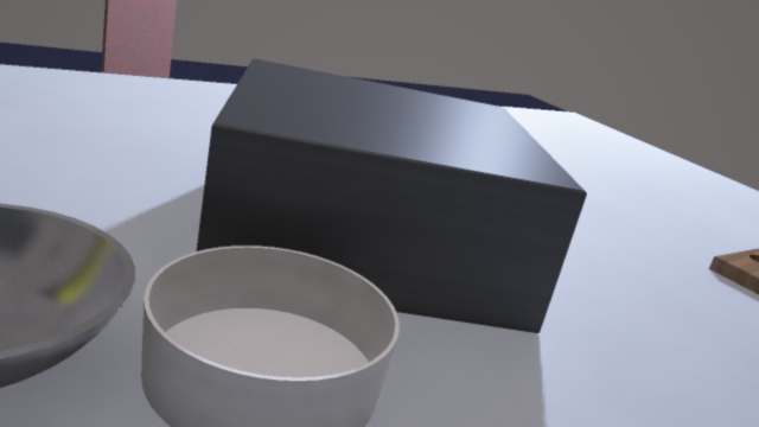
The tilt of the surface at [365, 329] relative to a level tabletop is 87 deg.
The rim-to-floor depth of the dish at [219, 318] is 2.4 cm.
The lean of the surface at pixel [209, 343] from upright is 90 deg.
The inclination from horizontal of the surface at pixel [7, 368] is 62 deg.
